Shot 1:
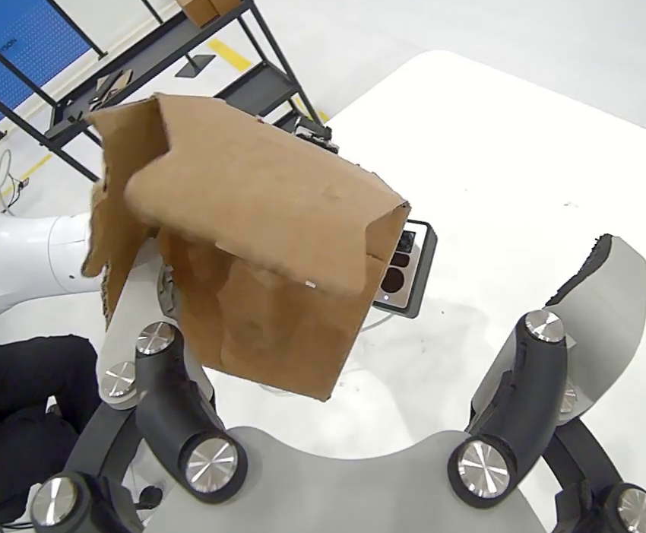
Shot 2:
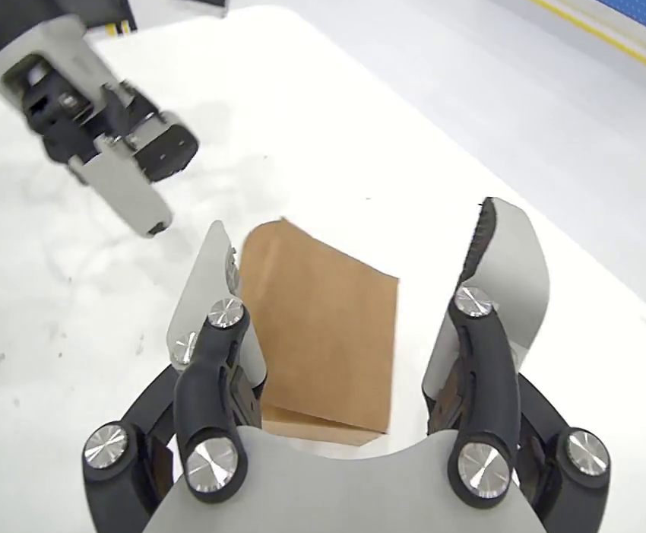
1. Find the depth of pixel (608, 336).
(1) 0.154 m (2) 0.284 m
2
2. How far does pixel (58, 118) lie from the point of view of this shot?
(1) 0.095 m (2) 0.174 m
2
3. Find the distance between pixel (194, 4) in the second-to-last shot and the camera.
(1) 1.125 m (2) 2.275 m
1
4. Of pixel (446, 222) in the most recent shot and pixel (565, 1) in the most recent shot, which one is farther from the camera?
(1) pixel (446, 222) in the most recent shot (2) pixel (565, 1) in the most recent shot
2
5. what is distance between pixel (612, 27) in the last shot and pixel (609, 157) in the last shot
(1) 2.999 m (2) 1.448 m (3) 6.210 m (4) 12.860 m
2
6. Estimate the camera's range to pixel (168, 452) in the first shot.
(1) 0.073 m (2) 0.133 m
1
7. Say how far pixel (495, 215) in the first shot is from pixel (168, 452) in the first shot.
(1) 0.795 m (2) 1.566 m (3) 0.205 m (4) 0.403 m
4
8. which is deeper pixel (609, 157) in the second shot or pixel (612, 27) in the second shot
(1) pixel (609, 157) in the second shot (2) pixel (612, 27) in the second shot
2
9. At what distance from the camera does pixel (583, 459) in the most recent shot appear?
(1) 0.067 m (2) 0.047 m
1
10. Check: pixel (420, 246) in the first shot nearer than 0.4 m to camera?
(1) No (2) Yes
2
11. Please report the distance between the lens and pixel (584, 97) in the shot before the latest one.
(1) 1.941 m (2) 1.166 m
2
